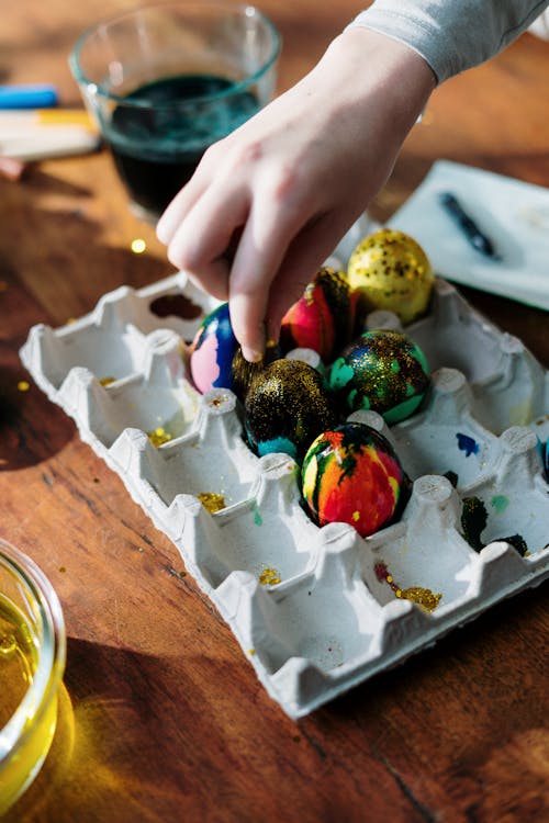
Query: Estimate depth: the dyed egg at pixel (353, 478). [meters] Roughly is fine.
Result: Close to 0.62 m.
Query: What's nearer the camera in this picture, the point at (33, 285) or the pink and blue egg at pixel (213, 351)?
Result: The pink and blue egg at pixel (213, 351) is closer to the camera.
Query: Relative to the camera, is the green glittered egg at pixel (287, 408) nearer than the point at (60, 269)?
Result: yes
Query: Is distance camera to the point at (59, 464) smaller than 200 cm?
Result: yes
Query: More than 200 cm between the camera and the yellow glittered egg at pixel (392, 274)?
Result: no
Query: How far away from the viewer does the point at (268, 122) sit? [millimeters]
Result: 582 mm or so.
